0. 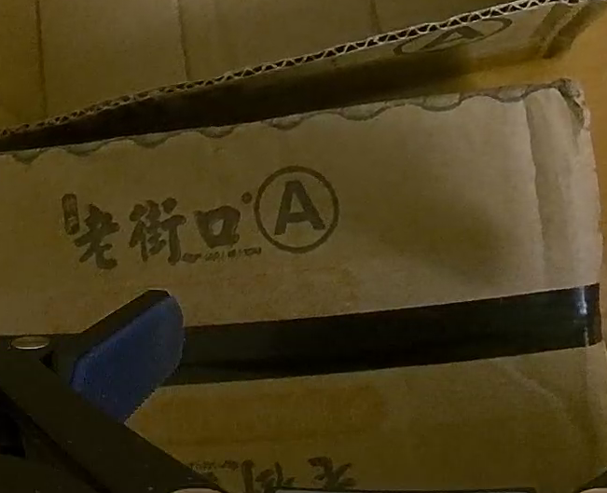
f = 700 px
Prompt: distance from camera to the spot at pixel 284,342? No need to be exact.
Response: Approximately 191 millimetres.

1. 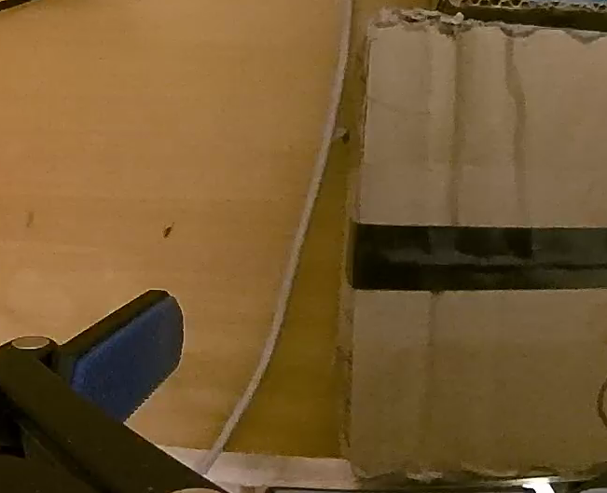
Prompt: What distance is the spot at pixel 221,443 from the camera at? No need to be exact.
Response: Approximately 284 millimetres.

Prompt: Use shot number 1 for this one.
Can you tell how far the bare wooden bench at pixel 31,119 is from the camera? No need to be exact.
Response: Somewhere near 277 millimetres.

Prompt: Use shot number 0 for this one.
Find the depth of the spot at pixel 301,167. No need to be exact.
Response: Maybe 187 millimetres.

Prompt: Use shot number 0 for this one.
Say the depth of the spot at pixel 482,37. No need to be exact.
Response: About 205 millimetres from the camera.

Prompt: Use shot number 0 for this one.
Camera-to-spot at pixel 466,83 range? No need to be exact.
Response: It's about 260 millimetres away.

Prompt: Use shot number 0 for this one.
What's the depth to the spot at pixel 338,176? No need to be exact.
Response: It's roughly 186 millimetres from the lens.

